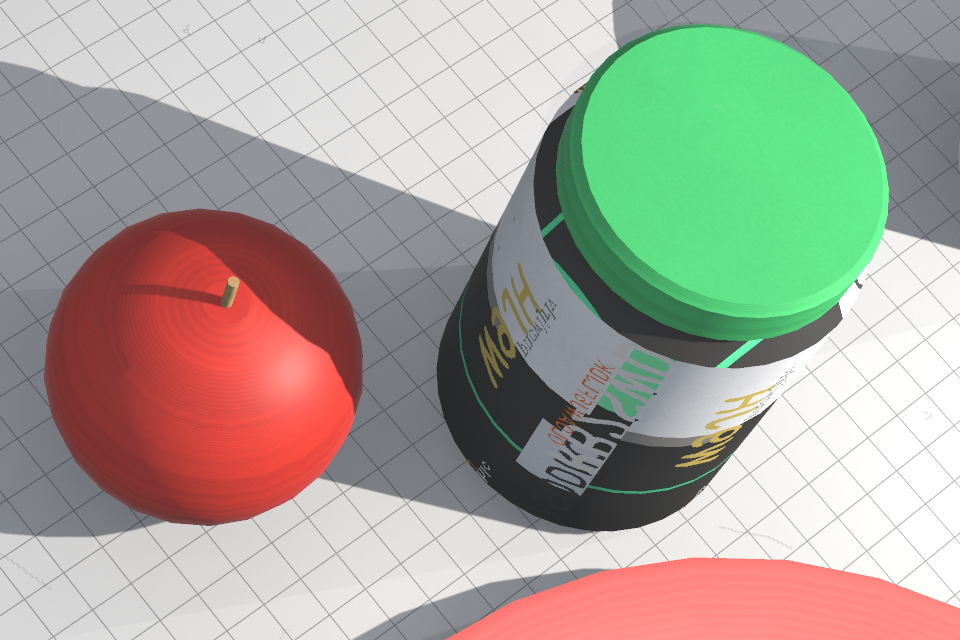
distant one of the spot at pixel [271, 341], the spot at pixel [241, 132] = The spot at pixel [241, 132]
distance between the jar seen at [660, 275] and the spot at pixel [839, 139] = 5.5 centimetres
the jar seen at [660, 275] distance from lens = 53.2 centimetres
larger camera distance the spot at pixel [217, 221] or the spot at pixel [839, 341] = The spot at pixel [839, 341]
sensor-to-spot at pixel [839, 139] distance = 55.7 centimetres
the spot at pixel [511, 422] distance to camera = 60.2 centimetres
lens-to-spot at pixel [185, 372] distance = 56.1 centimetres
